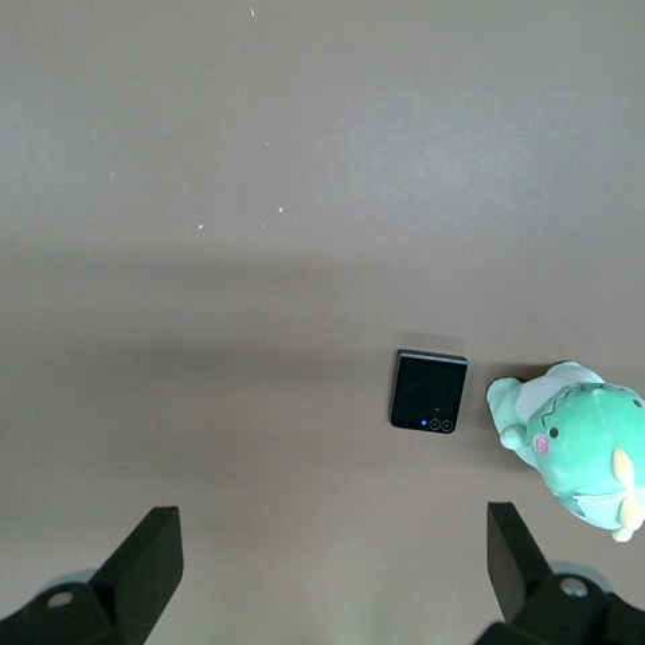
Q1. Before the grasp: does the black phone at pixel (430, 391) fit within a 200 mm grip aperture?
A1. Yes

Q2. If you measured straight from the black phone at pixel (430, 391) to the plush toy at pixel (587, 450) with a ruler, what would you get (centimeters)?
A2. Approximately 18.9 cm

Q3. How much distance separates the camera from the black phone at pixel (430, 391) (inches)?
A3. Approximately 21.4 in

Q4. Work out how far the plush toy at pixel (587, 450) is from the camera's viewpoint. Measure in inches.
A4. Approximately 15.0 in

